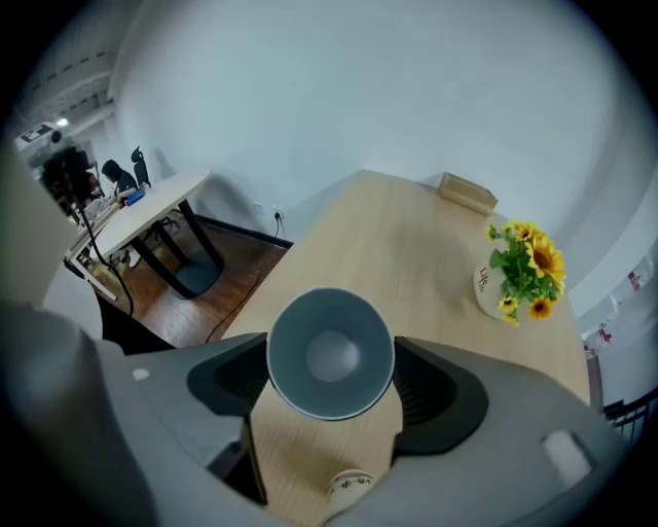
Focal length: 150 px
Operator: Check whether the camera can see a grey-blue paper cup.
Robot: Yes.
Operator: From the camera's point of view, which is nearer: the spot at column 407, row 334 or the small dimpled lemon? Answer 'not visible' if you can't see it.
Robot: not visible
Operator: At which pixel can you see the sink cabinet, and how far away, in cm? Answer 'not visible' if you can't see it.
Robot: not visible
